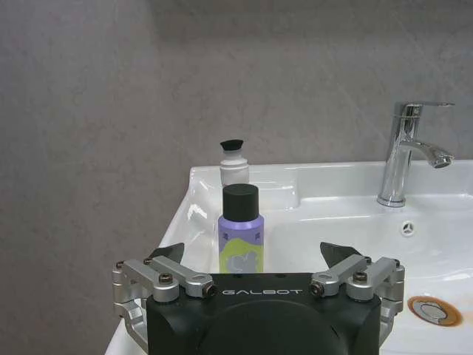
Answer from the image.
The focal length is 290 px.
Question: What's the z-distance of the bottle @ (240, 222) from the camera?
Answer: About 11 inches from the camera.

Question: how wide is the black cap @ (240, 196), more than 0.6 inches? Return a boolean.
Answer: True

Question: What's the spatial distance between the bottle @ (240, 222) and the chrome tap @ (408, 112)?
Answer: 16 inches or so.

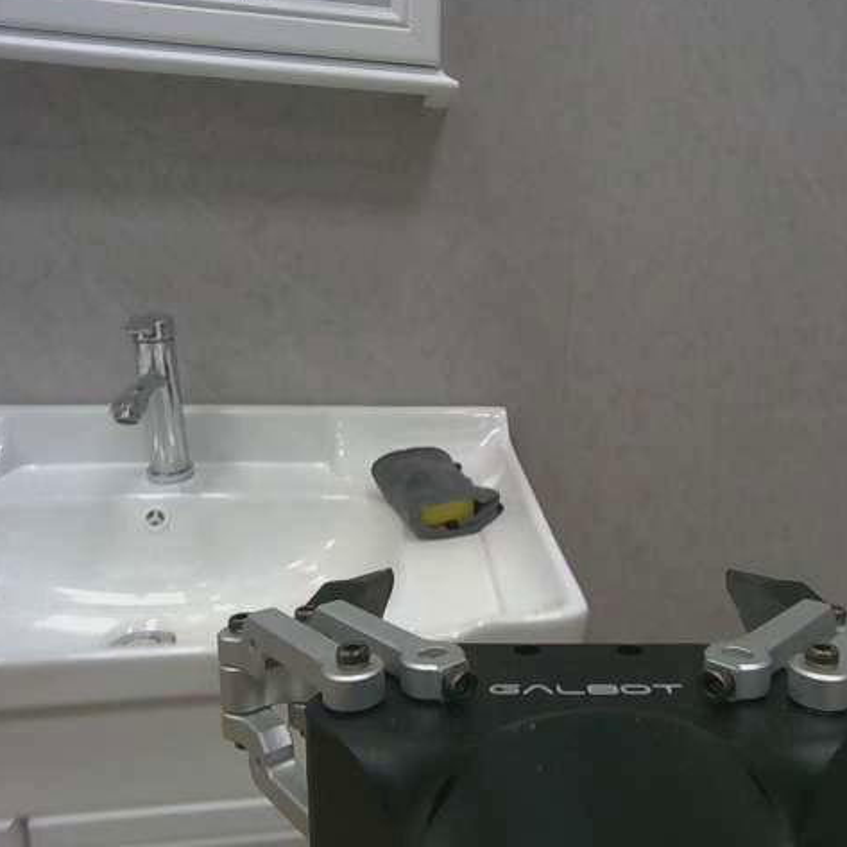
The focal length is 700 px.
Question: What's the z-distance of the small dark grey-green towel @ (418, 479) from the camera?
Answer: About 29 inches from the camera.

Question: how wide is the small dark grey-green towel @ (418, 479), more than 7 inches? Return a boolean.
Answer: False

